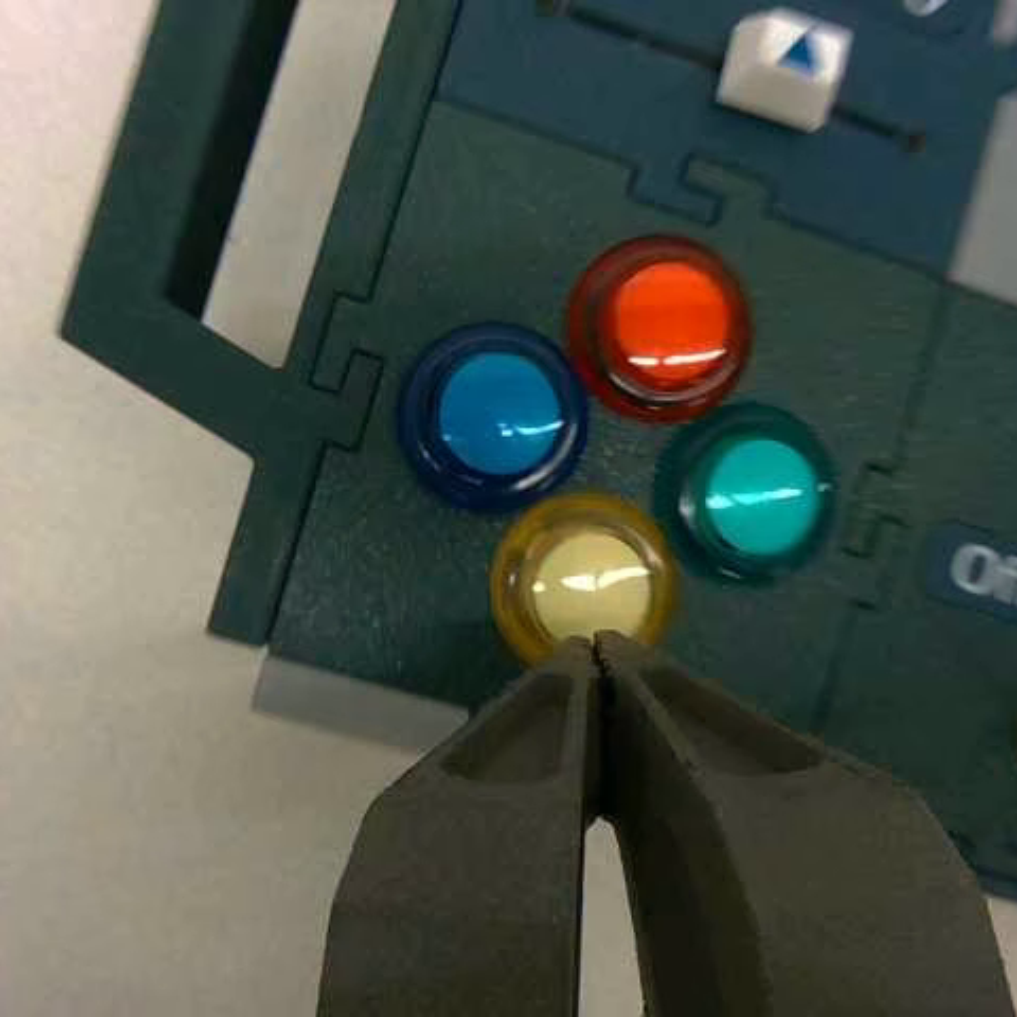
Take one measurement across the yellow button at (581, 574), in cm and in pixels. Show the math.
Real span ≈ 3.2 cm
Endpoints: (491, 590), (675, 559)
Apparent span = √((675 - 491)² + (590 - 559)²) = 187 px
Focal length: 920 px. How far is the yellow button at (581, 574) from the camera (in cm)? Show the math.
Depth = focal length × real span / apparent span = 920 × 3.2 / 187 = 15.7 cm
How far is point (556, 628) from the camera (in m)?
0.15
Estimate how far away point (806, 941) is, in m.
0.07
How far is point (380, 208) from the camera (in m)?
0.16
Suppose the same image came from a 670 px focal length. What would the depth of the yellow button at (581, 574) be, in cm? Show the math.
Depth = focal length × real span / apparent span = 670 × 3.2 / 187 = 11.5 cm
